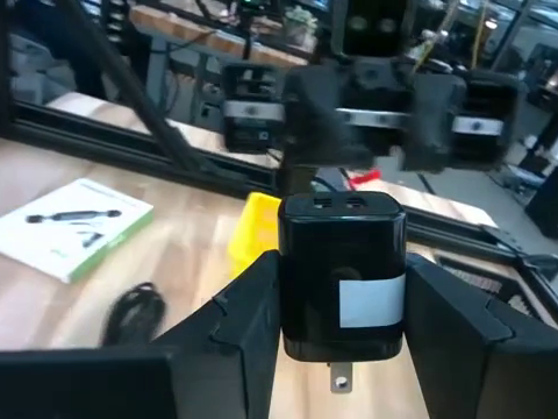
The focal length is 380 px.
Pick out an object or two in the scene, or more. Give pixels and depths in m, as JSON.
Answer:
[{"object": "black block", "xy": [342, 281], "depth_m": 0.092}]

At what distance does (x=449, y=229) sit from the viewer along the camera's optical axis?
55.6 cm

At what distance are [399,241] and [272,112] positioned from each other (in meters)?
0.14

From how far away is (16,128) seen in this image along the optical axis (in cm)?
45.1

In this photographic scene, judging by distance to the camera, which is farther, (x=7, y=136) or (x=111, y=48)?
(x=7, y=136)

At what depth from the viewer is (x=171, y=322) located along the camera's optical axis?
0.31 metres

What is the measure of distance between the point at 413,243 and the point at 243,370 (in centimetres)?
49.9

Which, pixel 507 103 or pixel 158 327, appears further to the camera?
pixel 158 327

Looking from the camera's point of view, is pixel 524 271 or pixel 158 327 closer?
pixel 158 327

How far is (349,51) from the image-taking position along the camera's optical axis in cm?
20.6

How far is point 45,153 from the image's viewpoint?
17.87 inches

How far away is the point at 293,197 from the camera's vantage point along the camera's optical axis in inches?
4.02

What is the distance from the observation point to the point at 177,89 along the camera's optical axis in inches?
58.85

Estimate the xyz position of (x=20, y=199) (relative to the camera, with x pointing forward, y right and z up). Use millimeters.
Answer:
(379, -245, 9)

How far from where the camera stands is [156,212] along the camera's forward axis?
1.378 ft

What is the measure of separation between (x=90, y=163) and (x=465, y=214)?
58.4 cm

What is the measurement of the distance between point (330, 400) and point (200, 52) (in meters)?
1.32

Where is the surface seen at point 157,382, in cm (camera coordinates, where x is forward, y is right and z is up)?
(3.7, -1.2, -1.7)
